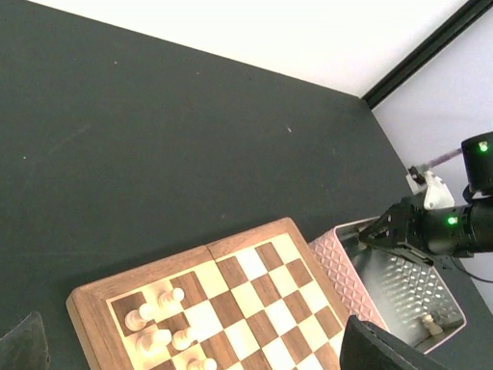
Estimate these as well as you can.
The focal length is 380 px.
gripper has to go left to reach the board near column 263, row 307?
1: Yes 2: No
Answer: 2
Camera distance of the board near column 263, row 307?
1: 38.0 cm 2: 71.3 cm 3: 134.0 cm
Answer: 1
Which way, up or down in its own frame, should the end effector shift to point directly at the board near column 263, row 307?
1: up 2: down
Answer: 2
